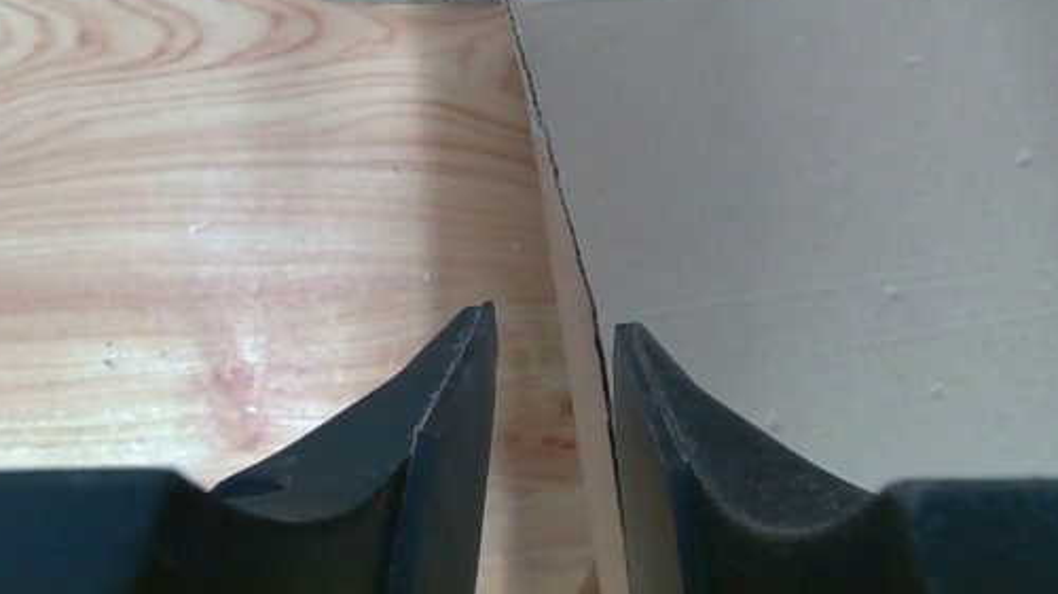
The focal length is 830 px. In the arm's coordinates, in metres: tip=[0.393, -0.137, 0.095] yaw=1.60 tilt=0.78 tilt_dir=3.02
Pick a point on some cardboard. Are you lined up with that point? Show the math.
Cardboard: at (864, 9)
Where the gripper would land if lowered vertically: (510, 267)
Gap right in the image ≈ 0.092 m
Gap up in the image ≈ 0.072 m
Image right, in the arm's axes = (cos(yaw), sin(yaw)) = (cos(1.60), sin(1.60)) = (-0.029, 1.000)
Image up, in the arm's axes = (-sin(yaw), cos(yaw)) = (-1.000, -0.029)
Move = gap right · image right + gap up · image up = 0.092 · (-0.029, 1.000) + 0.072 · (-1.000, -0.029) = (-0.075, 0.090) m
New position = tip + move = (0.393, -0.137) + (-0.075, 0.090) = (0.318, -0.047) m
Distance to move = √((-0.075)² + 0.090²) = 0.117 m
Lined up (within 0.02 m)? 0.117 ≥ 0.02, so no
